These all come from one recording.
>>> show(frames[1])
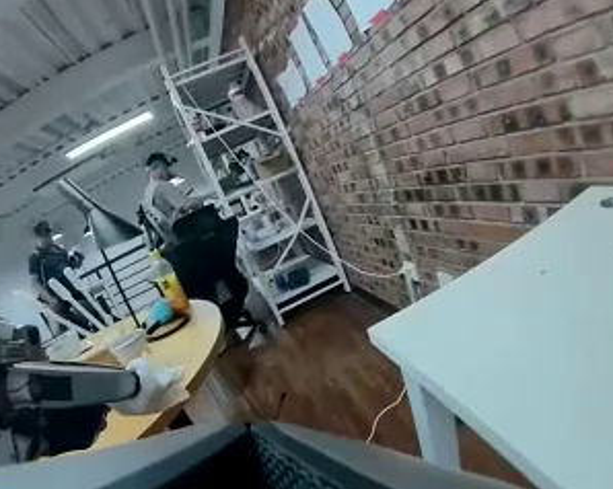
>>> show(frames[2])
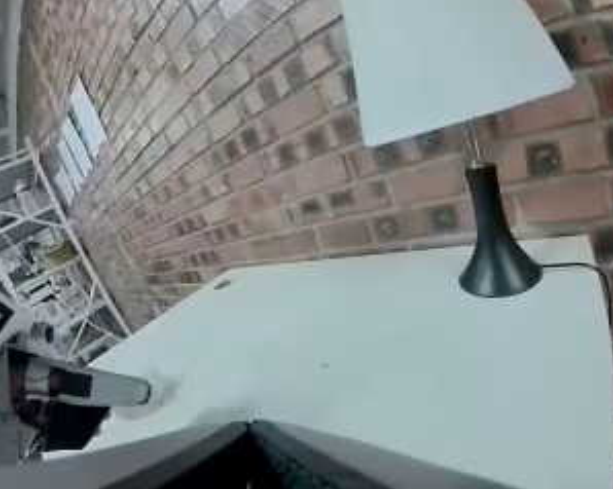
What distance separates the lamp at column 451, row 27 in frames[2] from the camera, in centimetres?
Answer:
20.9 cm
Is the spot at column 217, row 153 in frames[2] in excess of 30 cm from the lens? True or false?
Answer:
true
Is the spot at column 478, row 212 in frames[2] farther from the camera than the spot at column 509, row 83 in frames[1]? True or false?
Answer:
false
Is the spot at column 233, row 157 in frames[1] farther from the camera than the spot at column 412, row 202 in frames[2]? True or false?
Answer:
true
